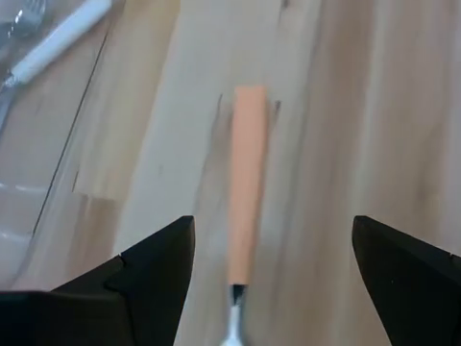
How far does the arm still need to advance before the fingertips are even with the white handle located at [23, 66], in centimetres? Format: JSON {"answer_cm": 13.0}
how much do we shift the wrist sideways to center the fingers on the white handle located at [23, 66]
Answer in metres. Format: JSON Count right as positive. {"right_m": -0.165}
